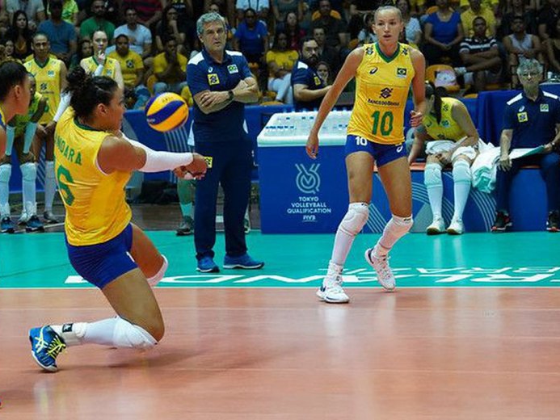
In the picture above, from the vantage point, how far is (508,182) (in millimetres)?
11169

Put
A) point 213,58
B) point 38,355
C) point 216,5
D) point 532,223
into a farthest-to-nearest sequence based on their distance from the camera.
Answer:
point 216,5, point 532,223, point 213,58, point 38,355

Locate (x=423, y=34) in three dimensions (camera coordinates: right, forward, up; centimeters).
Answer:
(201, 1553, 245)

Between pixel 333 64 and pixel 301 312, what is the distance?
28.3ft

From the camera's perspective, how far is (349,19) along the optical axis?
16.3 meters

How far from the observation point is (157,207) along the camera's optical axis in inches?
590

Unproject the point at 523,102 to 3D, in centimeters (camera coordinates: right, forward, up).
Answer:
(247, 1129, 109)

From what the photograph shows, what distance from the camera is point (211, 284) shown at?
27.5 ft

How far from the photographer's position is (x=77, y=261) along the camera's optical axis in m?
5.67

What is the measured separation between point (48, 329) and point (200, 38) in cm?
409

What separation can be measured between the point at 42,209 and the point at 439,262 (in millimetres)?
7385

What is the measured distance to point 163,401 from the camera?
4.71 metres

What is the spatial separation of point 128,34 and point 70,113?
11.4 meters

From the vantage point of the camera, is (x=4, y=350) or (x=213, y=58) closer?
(x=4, y=350)

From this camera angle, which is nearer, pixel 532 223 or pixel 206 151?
pixel 206 151

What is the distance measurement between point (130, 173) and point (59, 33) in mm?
11478

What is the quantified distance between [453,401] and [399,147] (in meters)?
3.16

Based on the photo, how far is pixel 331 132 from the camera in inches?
462

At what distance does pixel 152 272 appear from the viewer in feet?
20.5

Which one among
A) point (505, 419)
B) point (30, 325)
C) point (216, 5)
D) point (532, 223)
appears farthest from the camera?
point (216, 5)

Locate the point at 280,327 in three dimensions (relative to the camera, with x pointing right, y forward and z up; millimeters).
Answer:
(0, 6422, -678)

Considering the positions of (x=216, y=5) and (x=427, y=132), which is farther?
(x=216, y=5)

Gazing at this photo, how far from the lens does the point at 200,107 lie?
895cm
